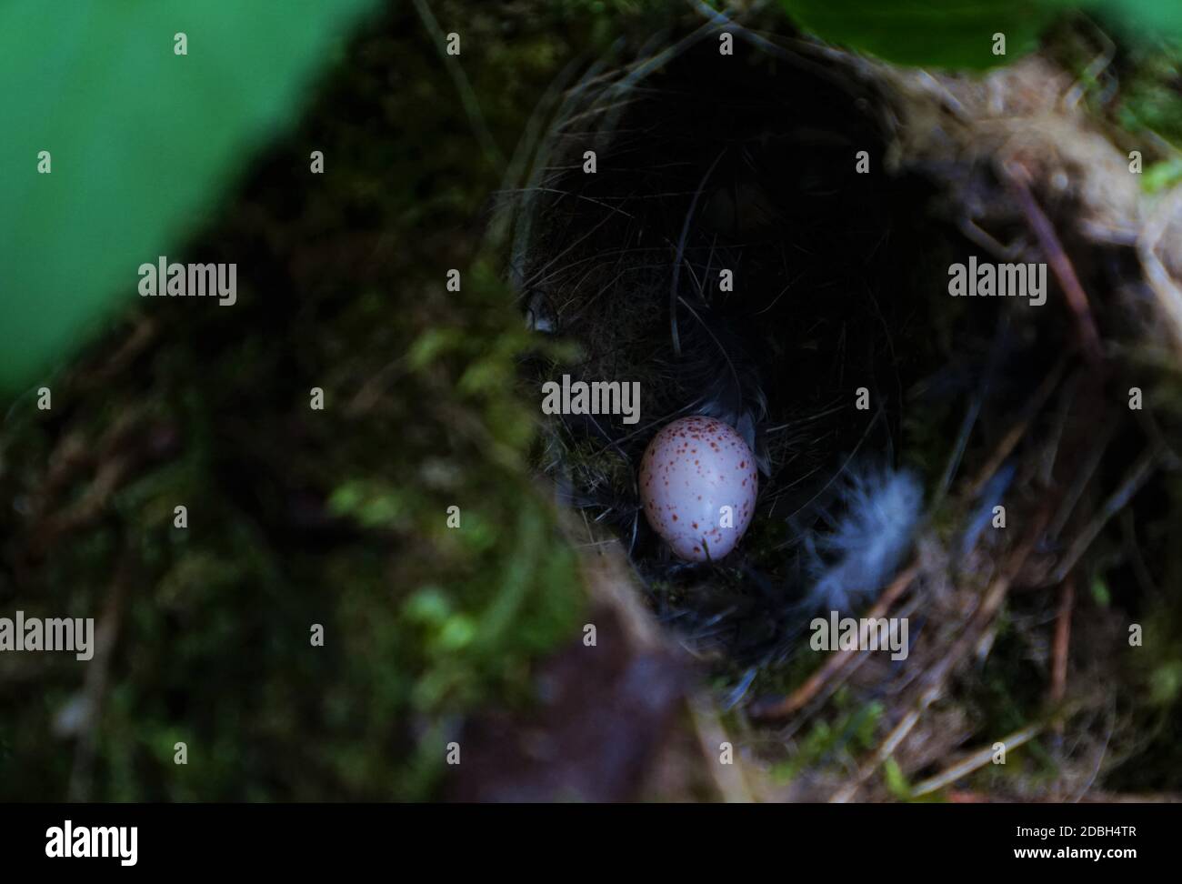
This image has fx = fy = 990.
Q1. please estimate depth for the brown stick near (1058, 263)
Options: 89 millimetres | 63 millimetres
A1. 89 millimetres

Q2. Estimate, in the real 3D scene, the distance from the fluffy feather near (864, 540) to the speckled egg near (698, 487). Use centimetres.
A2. 2.1 centimetres

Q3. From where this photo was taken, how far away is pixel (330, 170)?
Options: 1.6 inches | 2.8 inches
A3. 2.8 inches

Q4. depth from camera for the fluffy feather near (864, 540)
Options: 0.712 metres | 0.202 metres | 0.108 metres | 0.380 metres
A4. 0.108 metres

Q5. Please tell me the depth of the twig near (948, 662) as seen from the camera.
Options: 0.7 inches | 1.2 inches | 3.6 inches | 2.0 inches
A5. 3.6 inches

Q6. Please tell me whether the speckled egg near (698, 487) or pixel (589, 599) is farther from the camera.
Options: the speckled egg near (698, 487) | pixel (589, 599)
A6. the speckled egg near (698, 487)

